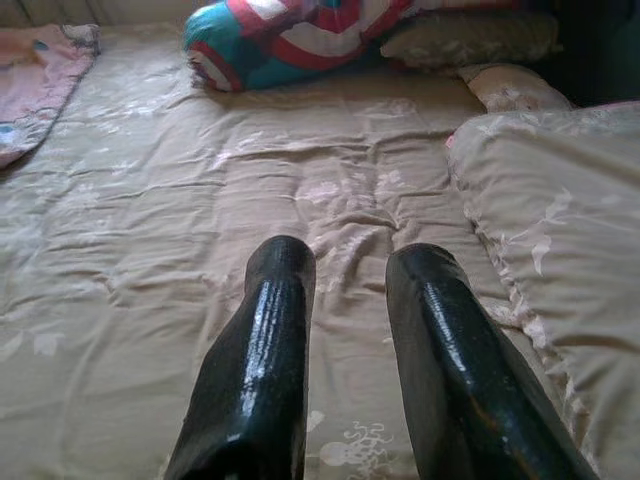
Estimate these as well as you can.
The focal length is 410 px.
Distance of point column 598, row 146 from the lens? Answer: 57.1 cm.
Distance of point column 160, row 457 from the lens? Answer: 41.4 cm.
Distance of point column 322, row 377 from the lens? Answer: 46.9 cm.
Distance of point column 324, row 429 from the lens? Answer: 42.6 cm.
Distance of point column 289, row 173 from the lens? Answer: 77.4 cm.
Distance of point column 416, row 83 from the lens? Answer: 98.8 cm.
